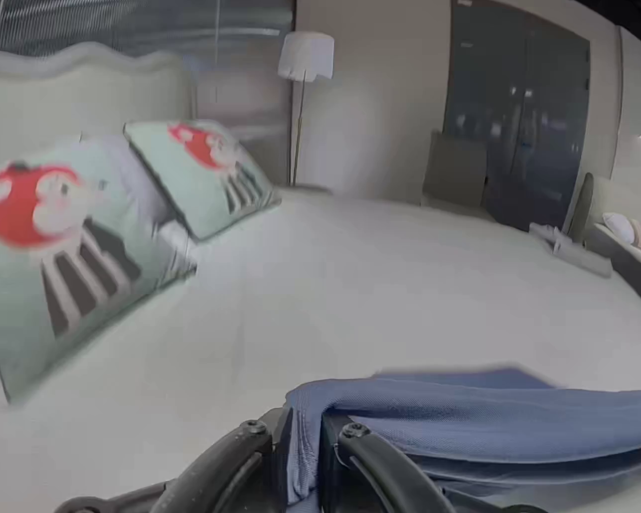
Prompt: How far does the camera sit from the spot at x=279, y=325 (mm)?
Response: 398 millimeters

Prompt: Depth estimate for the spot at x=340, y=77, please. Report lengths in mm.
Response: 2229 millimeters

Prompt: How far would I have to move to get from the spot at x=150, y=205 to the spot at x=363, y=217 in a straight line (mm)?
Response: 637 millimeters

